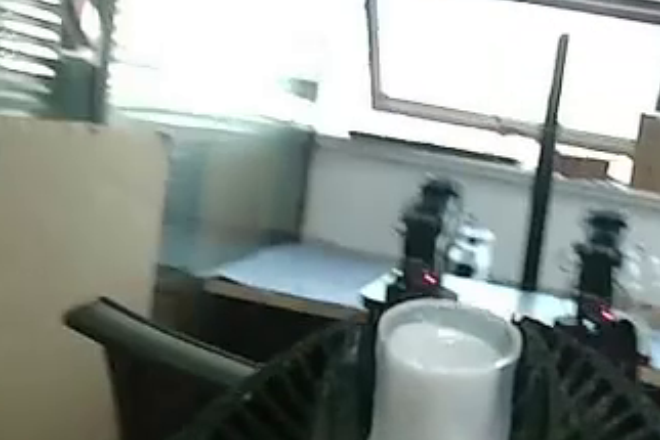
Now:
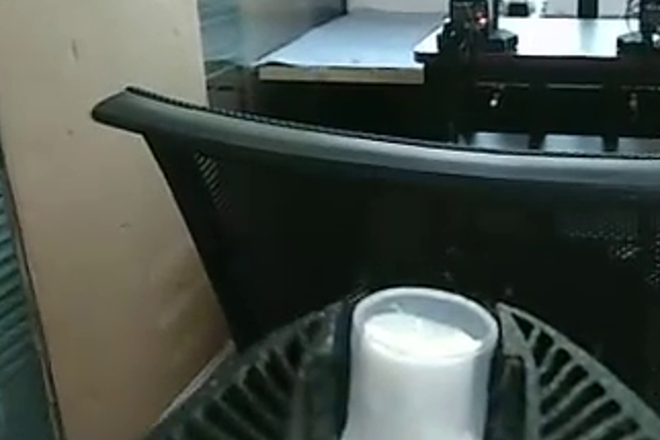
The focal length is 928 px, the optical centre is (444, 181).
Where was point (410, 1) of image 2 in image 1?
[361, 239]
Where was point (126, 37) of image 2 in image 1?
[87, 231]
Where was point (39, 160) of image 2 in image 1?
out of view
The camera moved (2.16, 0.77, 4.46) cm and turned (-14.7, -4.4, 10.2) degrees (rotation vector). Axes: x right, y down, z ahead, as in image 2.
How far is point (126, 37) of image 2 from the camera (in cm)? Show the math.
In image 1: (87, 231)
Lens distortion: small
Corrected for the turn = (87, 231) rotated by (14.7, 4.4, -10.2) degrees = (156, 49)
Disparity in x = 156 − 126 = 30 px
Pixels from centre = 156 − 444 = -288 px
Depth = (focal length × move right − pixels from centre × move ahead) / disparity = (928 × 2.16 − (-288) × 4.46) / 30 = (2004.48 − (-1284.48)) / 30 = 3288.96 / 30 = 109.6 cm
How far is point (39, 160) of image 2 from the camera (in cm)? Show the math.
In image 1: out of view, so can't triangulate
Estimated depth ≈ 92.2 cm
